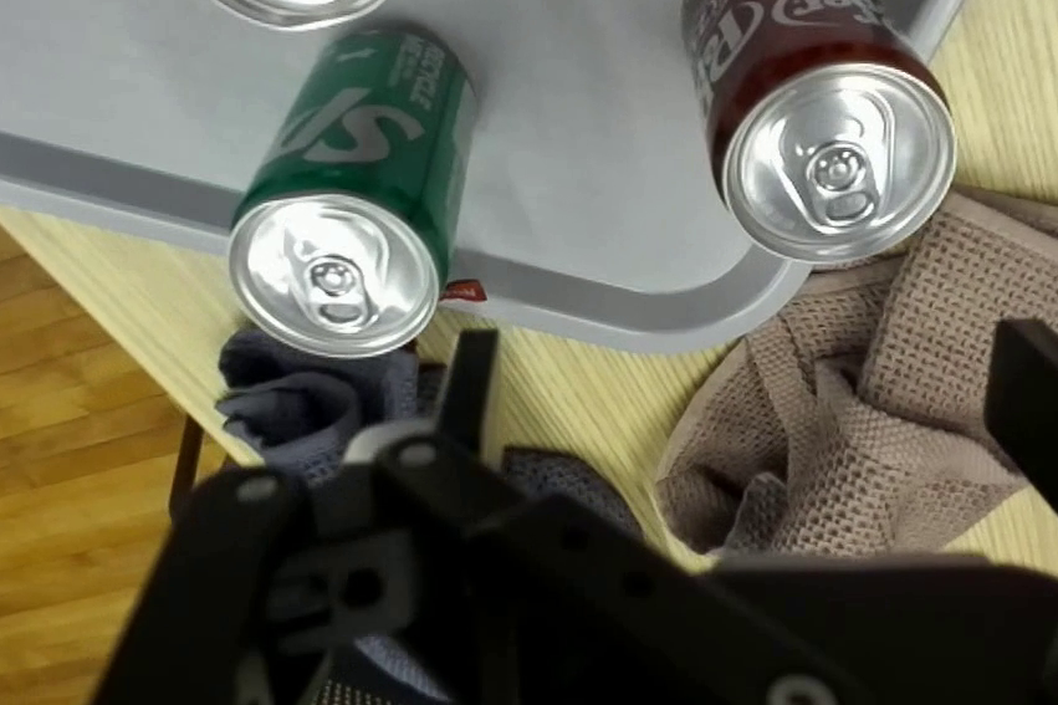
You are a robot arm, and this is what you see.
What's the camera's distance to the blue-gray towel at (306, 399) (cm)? 36.4 centimeters
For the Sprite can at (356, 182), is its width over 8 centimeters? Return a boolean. false
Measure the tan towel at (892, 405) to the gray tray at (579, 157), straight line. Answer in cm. 14.6 centimeters
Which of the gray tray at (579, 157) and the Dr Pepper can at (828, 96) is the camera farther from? the gray tray
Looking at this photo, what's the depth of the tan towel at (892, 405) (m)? 0.333 meters
